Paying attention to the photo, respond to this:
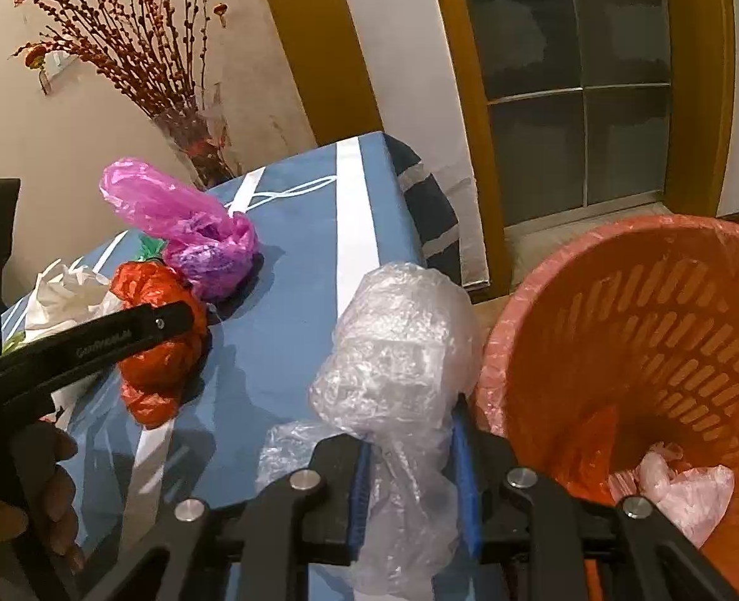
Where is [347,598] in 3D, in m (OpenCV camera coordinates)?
(-0.011, 0.104, 0.105)

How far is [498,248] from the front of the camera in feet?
3.591

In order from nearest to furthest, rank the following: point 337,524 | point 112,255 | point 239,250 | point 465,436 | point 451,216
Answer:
point 337,524
point 465,436
point 239,250
point 112,255
point 451,216

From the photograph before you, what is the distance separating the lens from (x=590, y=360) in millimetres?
261

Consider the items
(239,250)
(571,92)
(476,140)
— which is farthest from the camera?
(571,92)

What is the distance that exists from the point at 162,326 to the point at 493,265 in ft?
3.582

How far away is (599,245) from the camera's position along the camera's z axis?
0.687ft

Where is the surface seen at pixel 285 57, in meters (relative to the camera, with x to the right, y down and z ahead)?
(-0.205, -0.547, 0.731)

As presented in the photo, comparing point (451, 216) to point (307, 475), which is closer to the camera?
point (307, 475)

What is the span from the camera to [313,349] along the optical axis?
0.669 feet

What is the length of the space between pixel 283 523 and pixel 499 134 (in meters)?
1.338

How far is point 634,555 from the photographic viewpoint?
0.044 metres

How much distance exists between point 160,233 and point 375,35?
0.737m

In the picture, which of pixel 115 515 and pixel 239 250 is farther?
pixel 239 250

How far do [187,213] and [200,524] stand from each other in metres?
0.244

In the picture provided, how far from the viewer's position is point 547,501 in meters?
0.062

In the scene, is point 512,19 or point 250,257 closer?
point 250,257

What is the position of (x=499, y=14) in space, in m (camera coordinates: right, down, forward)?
(0.369, -0.896, 0.893)

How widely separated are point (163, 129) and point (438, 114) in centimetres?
62.1

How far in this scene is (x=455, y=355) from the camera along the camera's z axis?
0.101m

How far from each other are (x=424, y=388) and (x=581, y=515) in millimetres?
50

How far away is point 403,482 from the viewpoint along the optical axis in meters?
0.090

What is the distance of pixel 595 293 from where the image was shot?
22.8 centimetres
